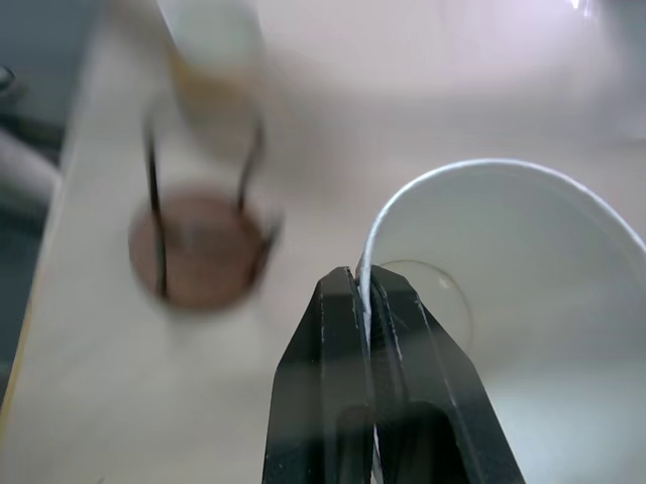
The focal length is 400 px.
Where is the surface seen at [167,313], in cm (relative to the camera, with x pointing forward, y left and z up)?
(28.7, 11.0, -5.1)

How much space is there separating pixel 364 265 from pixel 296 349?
26mm

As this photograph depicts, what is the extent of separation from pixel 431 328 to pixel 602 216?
0.191ft

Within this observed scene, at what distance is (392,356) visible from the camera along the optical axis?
6.4 centimetres

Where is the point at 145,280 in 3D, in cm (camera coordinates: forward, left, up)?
(28.6, 12.5, -2.7)

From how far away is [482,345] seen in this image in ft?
0.469

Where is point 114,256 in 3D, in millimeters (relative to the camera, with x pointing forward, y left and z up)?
(289, 149, -10)

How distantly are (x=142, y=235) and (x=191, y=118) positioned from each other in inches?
4.59

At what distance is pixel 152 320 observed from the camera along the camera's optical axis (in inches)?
11.15

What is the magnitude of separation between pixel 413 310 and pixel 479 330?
0.289 ft

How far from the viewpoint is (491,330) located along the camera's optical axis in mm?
142

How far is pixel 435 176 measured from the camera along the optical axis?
0.090m

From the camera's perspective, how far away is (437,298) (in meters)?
0.150

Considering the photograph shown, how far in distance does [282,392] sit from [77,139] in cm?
32.9

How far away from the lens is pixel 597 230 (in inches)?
3.77

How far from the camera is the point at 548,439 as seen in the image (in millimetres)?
108

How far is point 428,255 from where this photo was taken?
143 mm
